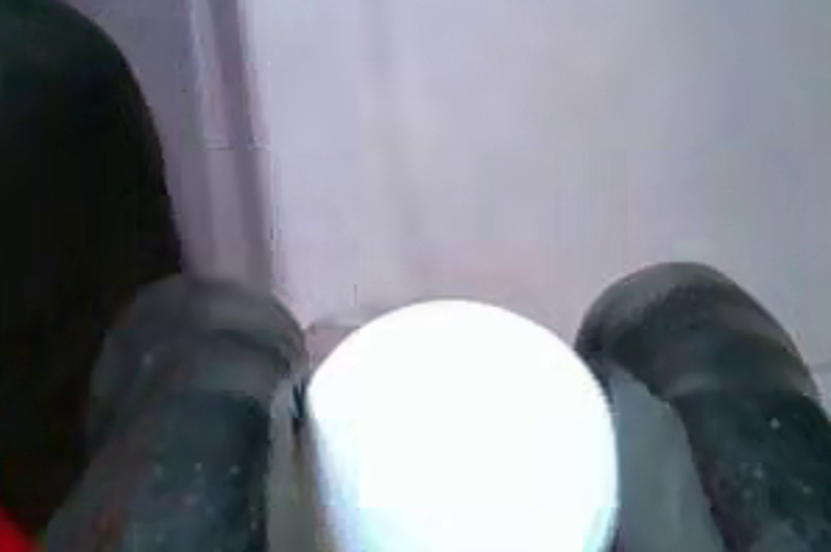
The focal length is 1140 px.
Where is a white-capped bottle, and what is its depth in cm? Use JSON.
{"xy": [458, 466], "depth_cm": 8.6}
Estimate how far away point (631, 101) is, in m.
0.683
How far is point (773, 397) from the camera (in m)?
0.074
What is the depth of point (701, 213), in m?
0.669
